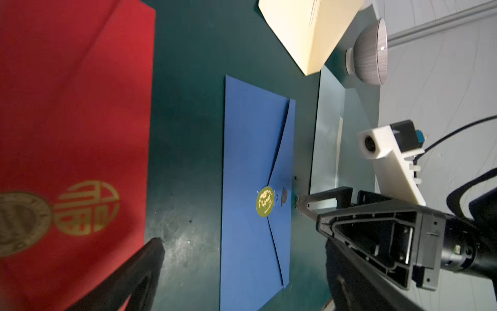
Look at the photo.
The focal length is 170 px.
Input: Is the round gold sticker seal at x=265, y=202 located on the left relative to the gripper in this image? (Y/N)
Output: N
Input: From the tips of the fingers, how far forward along the approach axis is the round gold sticker seal at x=265, y=202?
Output: approx. 8.1 centimetres
